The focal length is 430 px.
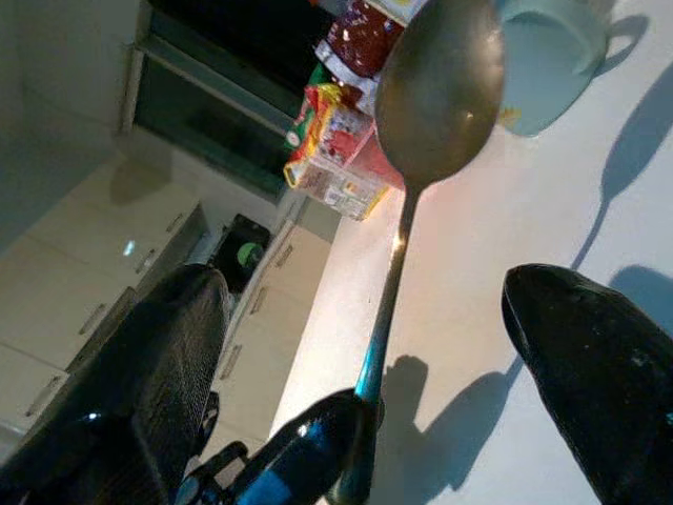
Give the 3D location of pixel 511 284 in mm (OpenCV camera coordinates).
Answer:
(41, 8, 100)

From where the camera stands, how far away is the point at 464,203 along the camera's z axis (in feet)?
1.07

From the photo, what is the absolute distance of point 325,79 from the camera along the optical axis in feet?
1.94

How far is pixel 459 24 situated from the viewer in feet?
0.47

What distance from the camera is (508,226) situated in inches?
9.86

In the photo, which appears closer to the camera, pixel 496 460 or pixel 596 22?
pixel 496 460

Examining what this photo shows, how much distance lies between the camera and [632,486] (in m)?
0.06

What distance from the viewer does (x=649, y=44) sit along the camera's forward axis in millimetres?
217

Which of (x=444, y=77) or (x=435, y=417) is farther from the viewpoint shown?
(x=435, y=417)

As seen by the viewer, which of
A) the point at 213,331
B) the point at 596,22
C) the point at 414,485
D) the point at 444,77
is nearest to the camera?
the point at 213,331

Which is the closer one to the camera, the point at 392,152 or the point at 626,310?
the point at 626,310

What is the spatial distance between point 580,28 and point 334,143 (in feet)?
1.12

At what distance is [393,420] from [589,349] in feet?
0.67

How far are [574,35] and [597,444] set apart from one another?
0.818 ft

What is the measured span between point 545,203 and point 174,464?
0.22m

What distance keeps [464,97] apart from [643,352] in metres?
0.11

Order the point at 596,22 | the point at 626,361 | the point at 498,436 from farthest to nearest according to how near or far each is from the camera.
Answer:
1. the point at 596,22
2. the point at 498,436
3. the point at 626,361

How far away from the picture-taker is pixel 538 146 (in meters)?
0.27

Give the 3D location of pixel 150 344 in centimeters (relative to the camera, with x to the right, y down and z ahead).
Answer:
(-2.8, 1.5, 6.5)

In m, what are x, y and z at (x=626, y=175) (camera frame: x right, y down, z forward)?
(0.126, -0.032, 0.185)

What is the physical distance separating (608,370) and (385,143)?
0.368 ft

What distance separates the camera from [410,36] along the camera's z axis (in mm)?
150

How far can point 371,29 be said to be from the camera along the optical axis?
1.459 ft
